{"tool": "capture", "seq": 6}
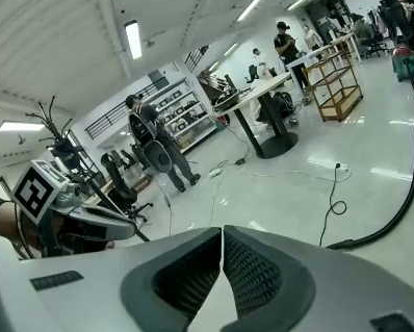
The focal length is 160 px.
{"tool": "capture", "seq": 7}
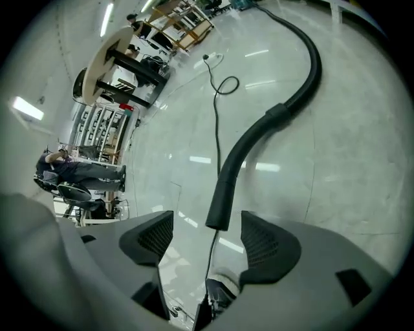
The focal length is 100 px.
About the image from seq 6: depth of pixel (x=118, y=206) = 2.35 m.
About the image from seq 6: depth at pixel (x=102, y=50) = 2.26 m.
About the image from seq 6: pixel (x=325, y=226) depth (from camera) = 0.77 m.
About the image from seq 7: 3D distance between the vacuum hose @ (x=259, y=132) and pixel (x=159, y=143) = 0.56 m.
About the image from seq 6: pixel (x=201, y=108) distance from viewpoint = 4.68 m.
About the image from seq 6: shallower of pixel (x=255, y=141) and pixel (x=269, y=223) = Pixel (x=269, y=223).
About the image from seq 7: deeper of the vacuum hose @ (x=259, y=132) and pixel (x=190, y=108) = Pixel (x=190, y=108).
